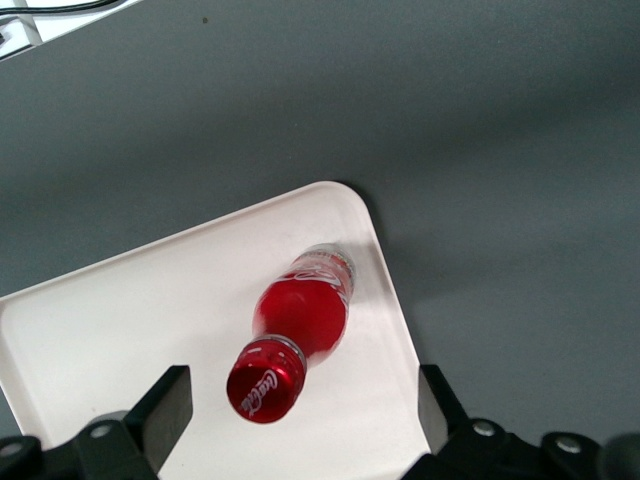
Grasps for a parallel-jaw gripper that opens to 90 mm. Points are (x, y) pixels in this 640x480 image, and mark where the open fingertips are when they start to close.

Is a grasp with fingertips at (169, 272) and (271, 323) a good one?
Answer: No

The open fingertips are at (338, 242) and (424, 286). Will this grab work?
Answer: No

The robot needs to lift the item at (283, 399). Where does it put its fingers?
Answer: [[227, 329], [329, 380]]

